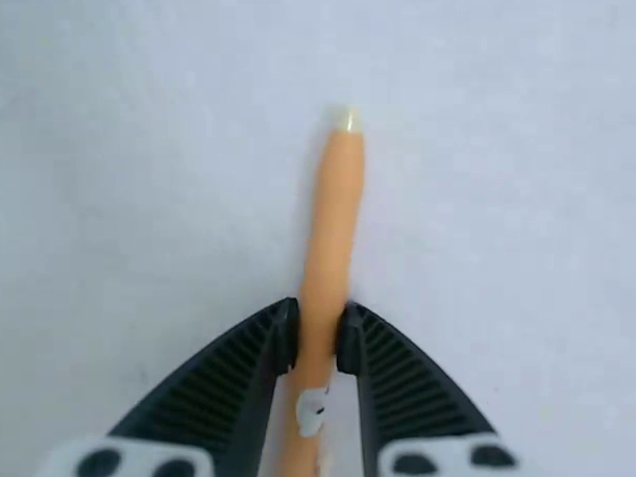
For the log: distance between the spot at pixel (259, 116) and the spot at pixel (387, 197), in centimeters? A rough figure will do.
Going straight from the spot at pixel (259, 116) to the spot at pixel (387, 197) covers 4 cm.
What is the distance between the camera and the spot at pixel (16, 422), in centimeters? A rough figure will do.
The spot at pixel (16, 422) lies at roughly 16 cm from the camera.
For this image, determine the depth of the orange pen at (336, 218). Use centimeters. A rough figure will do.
The orange pen at (336, 218) is at a depth of 13 cm.
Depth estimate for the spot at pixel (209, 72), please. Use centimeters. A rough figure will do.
Measured from the camera, the spot at pixel (209, 72) is 12 cm away.
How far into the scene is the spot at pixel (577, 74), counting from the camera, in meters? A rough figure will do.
The distance between the lens and the spot at pixel (577, 74) is 0.12 m.
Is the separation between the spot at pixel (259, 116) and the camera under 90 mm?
No.
